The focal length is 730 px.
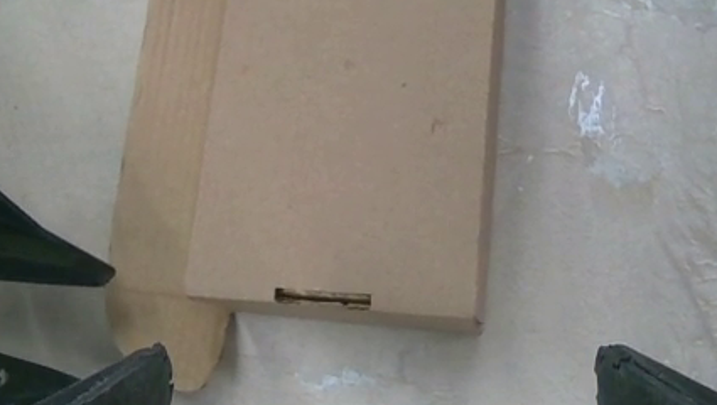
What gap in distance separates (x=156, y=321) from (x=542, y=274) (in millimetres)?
144

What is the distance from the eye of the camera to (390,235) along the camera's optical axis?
0.220m

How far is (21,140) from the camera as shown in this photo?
31.7 centimetres

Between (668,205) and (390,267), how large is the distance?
10.8 centimetres

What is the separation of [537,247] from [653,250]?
40 mm

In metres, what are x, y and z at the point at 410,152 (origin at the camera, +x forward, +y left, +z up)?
(0.225, -0.016, 0.015)

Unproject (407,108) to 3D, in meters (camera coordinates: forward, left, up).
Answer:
(0.228, -0.016, 0.029)

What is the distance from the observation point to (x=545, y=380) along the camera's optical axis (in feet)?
0.822

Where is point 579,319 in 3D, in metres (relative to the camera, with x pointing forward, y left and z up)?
(0.252, -0.078, -0.041)

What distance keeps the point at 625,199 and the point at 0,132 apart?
0.258 metres

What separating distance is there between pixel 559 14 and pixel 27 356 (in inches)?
9.74

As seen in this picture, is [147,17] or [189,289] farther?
[147,17]

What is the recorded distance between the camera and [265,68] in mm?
242

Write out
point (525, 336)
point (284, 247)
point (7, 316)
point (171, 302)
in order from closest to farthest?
point (284, 247) < point (525, 336) < point (171, 302) < point (7, 316)

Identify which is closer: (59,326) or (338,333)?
(338,333)

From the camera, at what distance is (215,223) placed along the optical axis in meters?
0.233

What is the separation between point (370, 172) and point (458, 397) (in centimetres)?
8.9

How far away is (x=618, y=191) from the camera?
259 millimetres

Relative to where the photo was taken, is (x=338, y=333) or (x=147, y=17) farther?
(x=147, y=17)

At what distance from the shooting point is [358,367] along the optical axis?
26.5 centimetres

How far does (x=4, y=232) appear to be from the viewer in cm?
23.7

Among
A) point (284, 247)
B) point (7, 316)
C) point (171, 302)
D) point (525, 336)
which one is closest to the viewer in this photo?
point (284, 247)

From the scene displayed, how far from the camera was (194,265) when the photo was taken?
23.2cm
